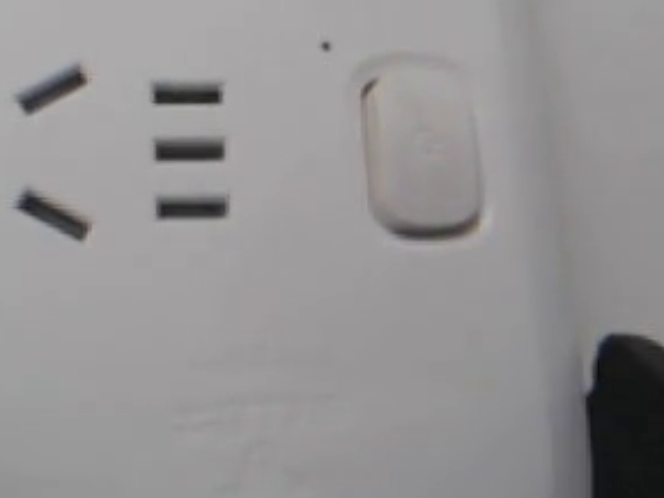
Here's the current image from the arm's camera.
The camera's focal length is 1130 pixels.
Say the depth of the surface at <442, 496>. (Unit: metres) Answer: 0.12 m
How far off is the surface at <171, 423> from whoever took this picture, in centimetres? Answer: 11 cm
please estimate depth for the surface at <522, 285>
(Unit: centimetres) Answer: 12 cm
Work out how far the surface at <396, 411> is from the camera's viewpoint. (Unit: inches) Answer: 5 in
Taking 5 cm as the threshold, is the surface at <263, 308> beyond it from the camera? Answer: yep
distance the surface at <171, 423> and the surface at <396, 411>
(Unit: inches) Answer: 1 in
